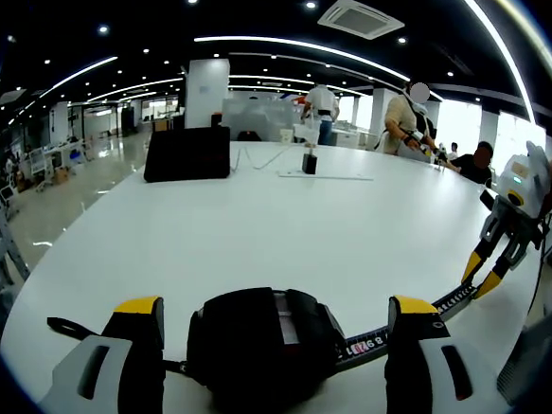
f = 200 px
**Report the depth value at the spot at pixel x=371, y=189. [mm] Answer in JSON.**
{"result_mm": 514}

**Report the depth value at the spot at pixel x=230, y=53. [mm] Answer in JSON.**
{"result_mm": 3705}

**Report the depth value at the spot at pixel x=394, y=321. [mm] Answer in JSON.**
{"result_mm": 82}

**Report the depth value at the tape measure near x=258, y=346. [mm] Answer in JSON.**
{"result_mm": 63}

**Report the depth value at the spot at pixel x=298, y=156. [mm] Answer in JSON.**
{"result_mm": 783}

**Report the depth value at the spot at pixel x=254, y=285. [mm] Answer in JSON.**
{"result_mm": 201}

